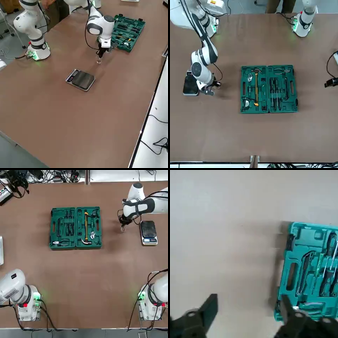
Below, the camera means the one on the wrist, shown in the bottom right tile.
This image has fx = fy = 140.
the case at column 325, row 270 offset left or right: Right by 23.8 centimetres
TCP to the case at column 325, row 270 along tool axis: 32.5 centimetres
